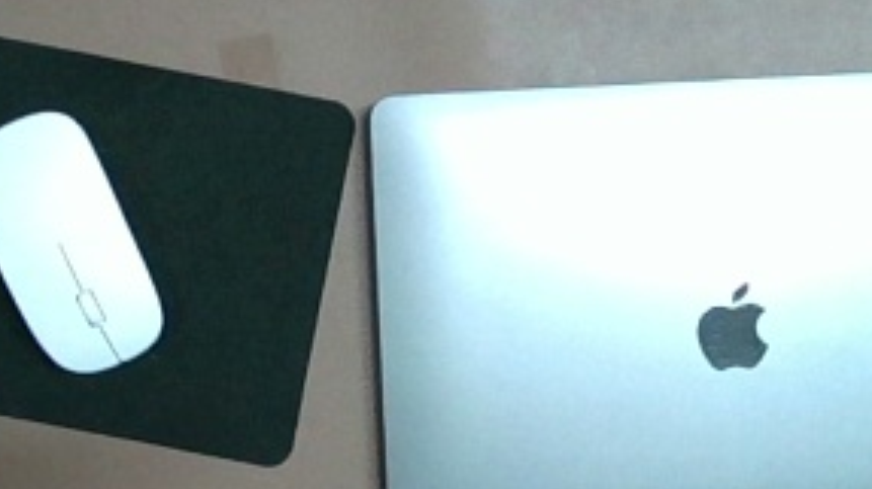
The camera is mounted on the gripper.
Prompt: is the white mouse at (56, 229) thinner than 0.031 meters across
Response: No

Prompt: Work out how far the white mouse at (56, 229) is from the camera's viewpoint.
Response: 0.493 meters

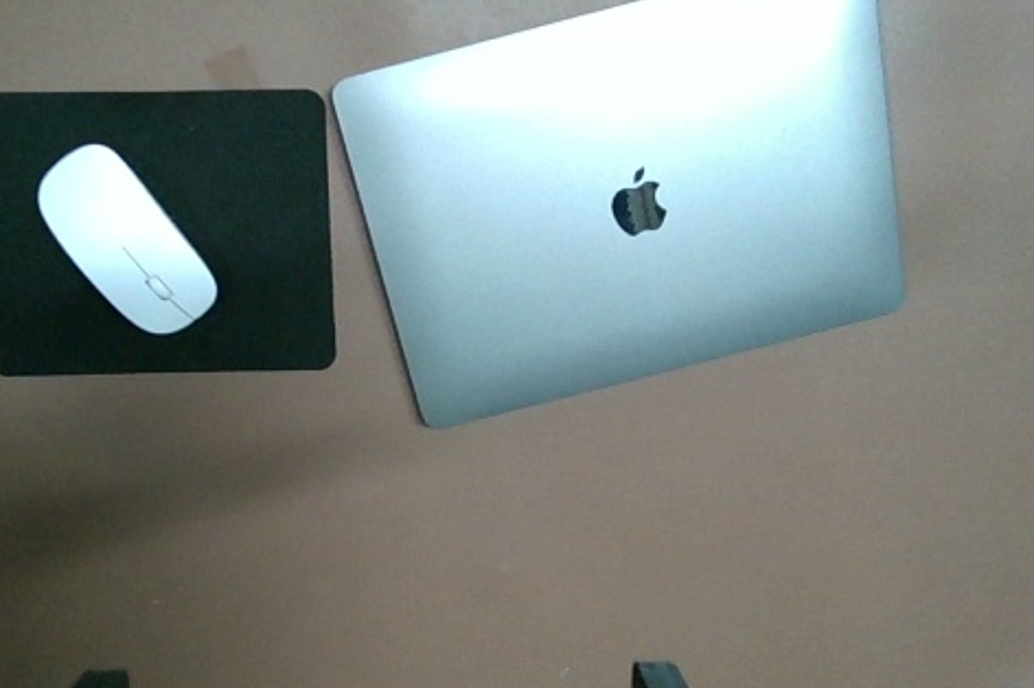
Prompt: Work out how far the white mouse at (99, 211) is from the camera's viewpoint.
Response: 0.463 meters

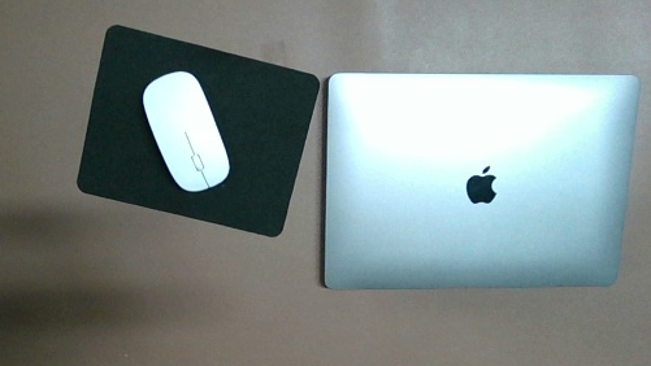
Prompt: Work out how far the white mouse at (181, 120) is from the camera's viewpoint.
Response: 0.462 meters

